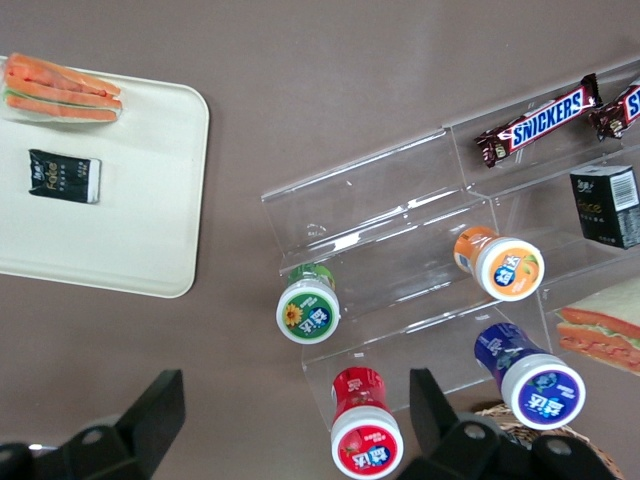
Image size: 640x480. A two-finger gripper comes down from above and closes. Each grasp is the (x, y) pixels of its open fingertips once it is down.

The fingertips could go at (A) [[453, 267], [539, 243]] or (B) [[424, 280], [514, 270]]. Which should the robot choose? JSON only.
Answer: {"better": "A", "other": "finger_hits_object"}

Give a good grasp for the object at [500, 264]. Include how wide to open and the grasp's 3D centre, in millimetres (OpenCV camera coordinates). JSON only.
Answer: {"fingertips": [[452, 269], [544, 259]], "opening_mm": 86, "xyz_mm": [162, 22, 358]}

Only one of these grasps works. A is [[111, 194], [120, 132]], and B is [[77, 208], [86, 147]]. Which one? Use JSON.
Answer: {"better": "B", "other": "misses"}

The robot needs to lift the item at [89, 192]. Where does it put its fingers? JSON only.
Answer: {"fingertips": [[69, 206], [72, 146]]}

